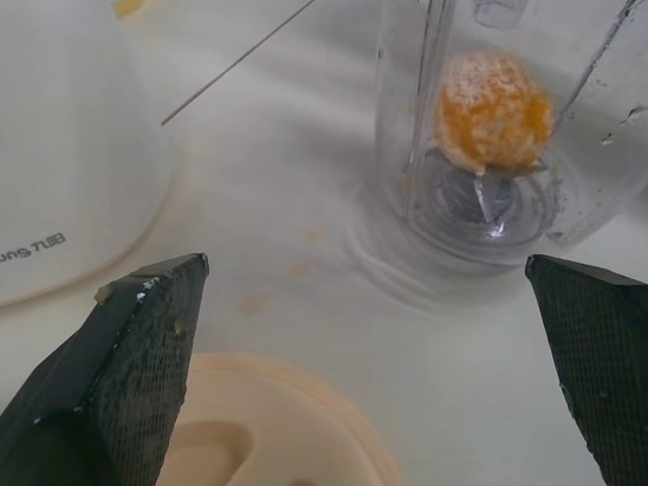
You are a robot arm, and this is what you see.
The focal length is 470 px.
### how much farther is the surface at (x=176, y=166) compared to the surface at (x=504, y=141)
6.7 centimetres

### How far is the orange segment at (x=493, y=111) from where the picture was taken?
19.5 centimetres

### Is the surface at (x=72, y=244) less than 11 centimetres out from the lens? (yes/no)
no

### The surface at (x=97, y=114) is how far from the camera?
17.7 centimetres

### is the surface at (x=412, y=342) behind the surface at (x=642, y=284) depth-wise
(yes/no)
yes

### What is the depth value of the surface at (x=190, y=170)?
26.2 centimetres

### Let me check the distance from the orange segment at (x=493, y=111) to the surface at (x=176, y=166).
17.1 centimetres

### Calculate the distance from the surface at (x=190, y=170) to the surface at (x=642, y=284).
23.1 centimetres

